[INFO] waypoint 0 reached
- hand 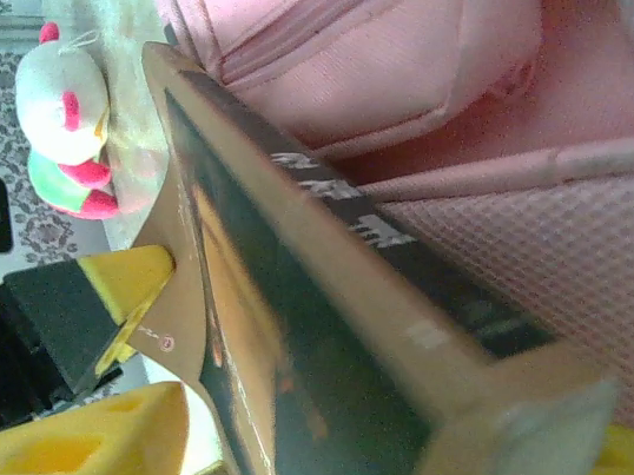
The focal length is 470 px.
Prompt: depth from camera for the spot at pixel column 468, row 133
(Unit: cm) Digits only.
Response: 8.9

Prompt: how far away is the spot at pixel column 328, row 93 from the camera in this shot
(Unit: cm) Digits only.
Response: 10.6

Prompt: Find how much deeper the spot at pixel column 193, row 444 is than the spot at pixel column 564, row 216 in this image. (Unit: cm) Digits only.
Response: 45.9

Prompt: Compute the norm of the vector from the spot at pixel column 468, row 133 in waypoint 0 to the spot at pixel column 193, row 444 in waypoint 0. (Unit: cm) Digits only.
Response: 53.6

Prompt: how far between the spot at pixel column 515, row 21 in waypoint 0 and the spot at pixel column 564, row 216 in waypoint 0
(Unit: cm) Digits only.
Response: 3.2

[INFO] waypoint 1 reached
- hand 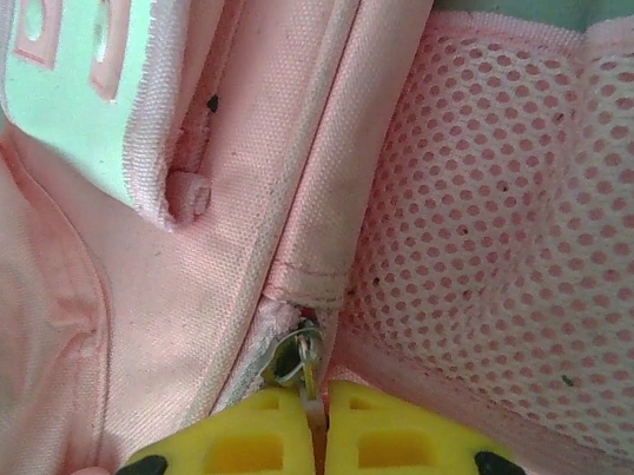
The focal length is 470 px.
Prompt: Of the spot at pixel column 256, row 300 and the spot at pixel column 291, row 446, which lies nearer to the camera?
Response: spot at pixel column 291, row 446

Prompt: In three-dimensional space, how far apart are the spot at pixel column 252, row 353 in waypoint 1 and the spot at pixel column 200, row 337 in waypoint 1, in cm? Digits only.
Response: 1.5

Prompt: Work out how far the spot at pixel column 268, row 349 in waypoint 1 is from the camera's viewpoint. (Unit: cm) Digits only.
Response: 9.0

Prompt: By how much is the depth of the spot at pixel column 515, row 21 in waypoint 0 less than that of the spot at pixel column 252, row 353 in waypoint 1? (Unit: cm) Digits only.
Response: 2.1

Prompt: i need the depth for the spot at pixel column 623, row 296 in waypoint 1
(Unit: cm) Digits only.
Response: 8.0

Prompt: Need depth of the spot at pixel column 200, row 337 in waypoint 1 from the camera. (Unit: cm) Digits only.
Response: 10.2

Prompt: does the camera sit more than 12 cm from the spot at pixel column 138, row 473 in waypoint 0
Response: No.

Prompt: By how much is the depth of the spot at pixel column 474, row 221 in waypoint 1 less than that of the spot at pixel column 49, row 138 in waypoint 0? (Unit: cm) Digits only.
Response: 33.3

